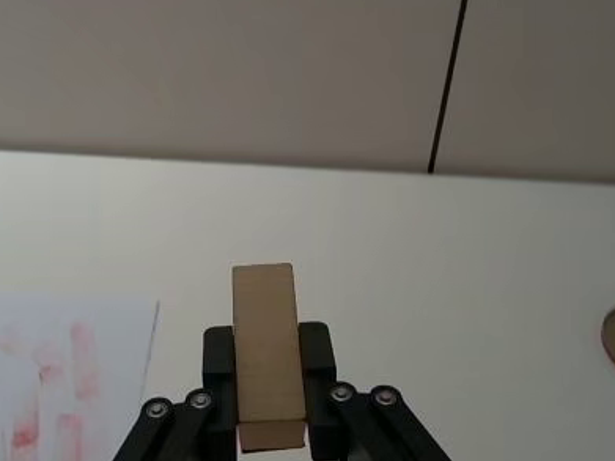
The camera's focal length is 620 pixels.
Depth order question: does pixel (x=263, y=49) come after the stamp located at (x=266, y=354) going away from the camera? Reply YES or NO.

YES

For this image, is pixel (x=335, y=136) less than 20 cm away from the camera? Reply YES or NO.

NO

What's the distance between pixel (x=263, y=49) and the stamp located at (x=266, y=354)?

approx. 0.312 m

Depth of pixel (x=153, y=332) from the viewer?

approx. 0.374 m

